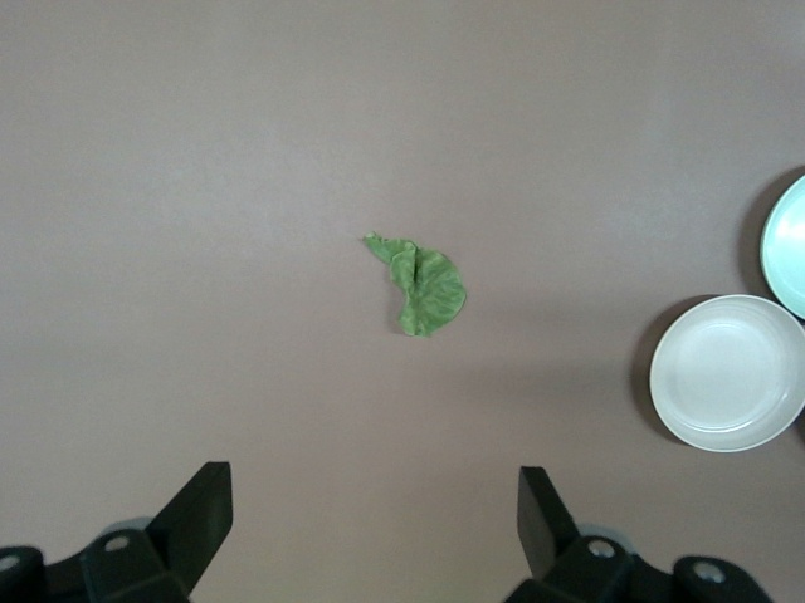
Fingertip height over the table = 0.45 meters
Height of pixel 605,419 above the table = 0.00 meters
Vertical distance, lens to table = 0.60 meters
